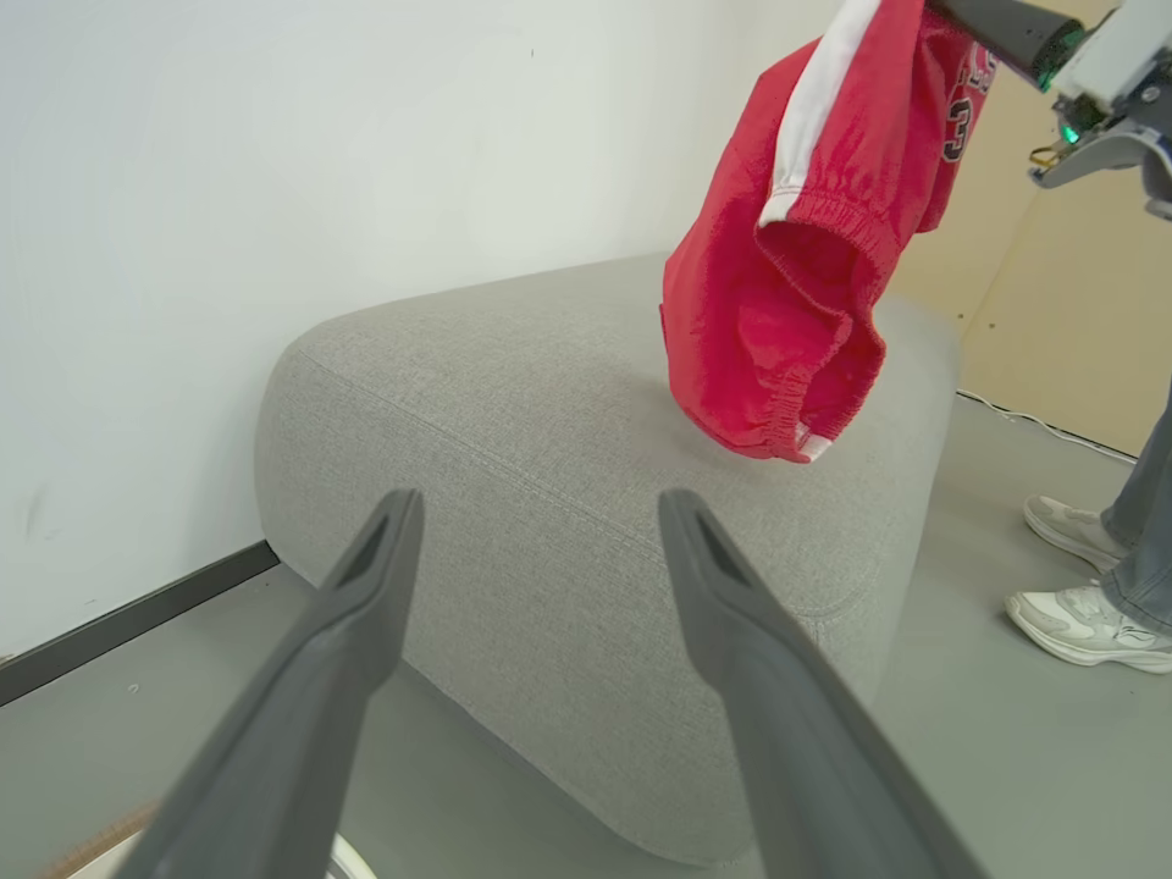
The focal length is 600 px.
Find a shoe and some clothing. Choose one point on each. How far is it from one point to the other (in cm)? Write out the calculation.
Shoe: at (1071, 620), depth ≈ 79.2 cm
Clothing: at (842, 154), depth ≈ 27.0 cm
Difference in the image plane ≈ 70.4 cm
Depth difference = 79.2 - 27.0 = 52.2 cm
Distance = √(difference in the image plane² + depth difference²) = √(70.4² + 52.2²) = 87.6 cm
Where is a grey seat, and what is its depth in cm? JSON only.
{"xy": [480, 394], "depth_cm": 44.0}
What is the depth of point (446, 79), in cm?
58.7
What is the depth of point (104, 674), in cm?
54.2
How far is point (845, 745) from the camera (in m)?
0.061
